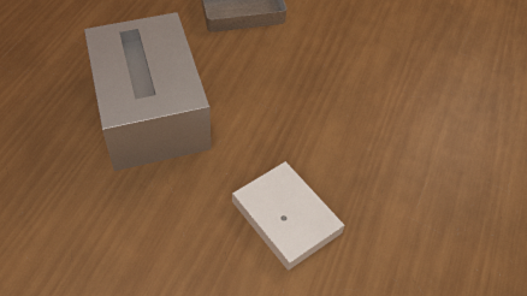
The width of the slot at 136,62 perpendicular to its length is 2.0 centimeters.
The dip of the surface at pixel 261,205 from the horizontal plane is 0°.
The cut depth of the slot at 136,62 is 1.7 centimeters.
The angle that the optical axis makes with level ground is 54°.
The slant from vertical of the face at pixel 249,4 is 90°.
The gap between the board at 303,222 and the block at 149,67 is 6.5 centimeters.
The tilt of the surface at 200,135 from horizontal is 90°.
